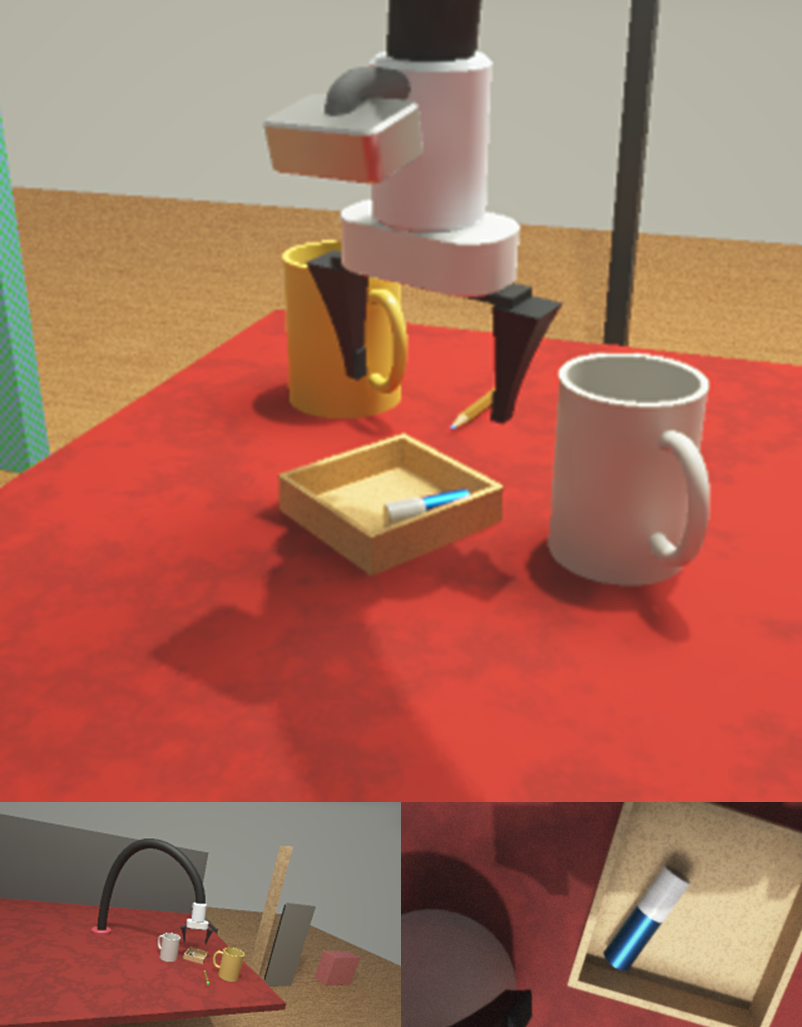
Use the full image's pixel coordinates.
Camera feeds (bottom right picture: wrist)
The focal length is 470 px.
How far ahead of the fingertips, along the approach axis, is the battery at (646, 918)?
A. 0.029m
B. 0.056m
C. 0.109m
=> B.
